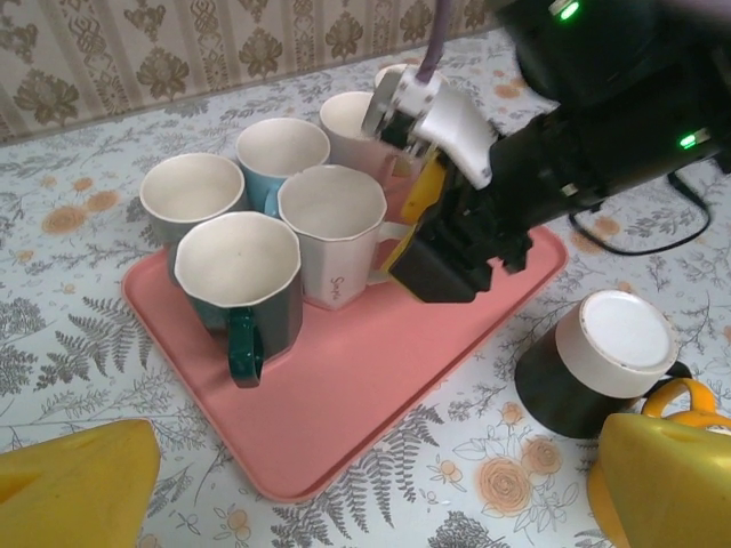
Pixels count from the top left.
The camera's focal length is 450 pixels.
**Question:** As the wrist camera sees it, which direction, right or left, brings the gripper toward contact with the mug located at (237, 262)?
**Answer:** left

**Question:** If the mug is the target, is a leftward correction in the camera view the wrong move?
**Answer:** no

